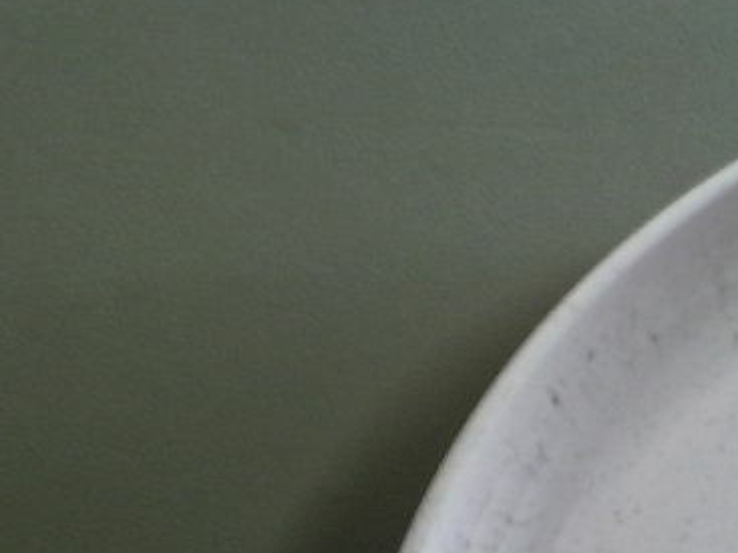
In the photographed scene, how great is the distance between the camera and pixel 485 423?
0.135 metres

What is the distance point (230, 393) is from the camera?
6.13 inches

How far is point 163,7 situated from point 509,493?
3.74 inches

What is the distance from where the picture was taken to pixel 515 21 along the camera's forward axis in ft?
0.528

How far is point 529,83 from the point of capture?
0.162 m

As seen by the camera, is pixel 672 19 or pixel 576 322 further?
pixel 672 19

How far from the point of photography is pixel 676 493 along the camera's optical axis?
0.157 m

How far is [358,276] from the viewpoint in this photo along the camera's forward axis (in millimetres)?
158

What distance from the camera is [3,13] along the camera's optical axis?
14.8 centimetres

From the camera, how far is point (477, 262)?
161 millimetres

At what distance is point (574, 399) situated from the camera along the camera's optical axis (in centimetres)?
14.3

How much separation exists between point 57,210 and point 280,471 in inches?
2.25

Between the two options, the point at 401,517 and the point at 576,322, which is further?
the point at 401,517

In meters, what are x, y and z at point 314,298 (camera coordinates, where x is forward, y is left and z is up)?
(0.157, 0.009, -0.004)

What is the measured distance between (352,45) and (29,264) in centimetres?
6.5

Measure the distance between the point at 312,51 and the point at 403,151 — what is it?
0.023 m

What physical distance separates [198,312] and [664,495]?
0.267ft

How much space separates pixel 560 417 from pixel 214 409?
0.056m

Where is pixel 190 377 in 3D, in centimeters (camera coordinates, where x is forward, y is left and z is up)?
(15.5, 3.0, -1.7)

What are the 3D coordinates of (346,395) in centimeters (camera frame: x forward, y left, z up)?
(15.9, 0.4, -2.0)

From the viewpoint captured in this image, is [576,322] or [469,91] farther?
[469,91]
